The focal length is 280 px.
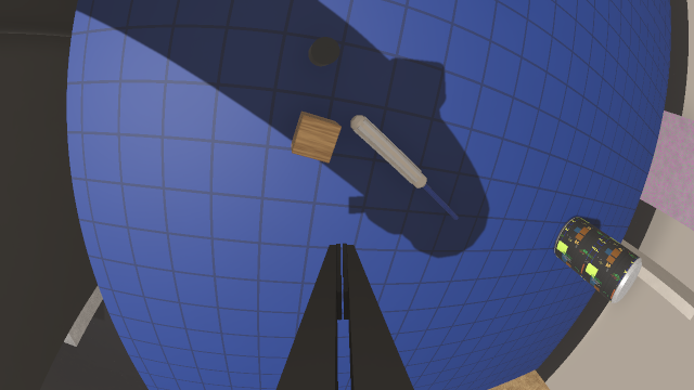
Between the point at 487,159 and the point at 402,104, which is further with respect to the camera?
the point at 487,159

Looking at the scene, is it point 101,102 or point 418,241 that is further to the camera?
point 418,241

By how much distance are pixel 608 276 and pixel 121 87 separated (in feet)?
1.647

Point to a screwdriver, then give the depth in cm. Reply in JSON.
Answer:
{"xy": [395, 157], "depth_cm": 20.2}

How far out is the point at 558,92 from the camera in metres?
0.223

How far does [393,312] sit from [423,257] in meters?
0.075

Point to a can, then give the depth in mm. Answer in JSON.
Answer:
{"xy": [598, 258], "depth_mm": 239}

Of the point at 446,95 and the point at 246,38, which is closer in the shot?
the point at 246,38

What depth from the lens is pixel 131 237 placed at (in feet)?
0.632

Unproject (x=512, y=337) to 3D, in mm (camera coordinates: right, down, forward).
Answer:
(289, 250, 393)

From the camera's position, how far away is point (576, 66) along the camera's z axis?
0.215 m

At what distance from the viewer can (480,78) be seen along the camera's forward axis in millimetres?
202

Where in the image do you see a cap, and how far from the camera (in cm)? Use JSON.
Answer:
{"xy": [323, 51], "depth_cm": 15.3}

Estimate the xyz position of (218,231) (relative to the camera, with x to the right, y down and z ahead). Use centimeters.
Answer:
(-10.2, 2.9, 20.8)

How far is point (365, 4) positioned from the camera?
0.165 metres

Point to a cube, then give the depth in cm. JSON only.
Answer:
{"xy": [315, 137], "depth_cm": 17.1}

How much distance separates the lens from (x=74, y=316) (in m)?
0.398

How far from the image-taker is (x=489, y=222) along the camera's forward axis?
26.4 cm

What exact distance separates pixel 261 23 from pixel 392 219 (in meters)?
0.182

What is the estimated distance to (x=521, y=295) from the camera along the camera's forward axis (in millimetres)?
339

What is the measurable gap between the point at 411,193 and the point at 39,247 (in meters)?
0.666
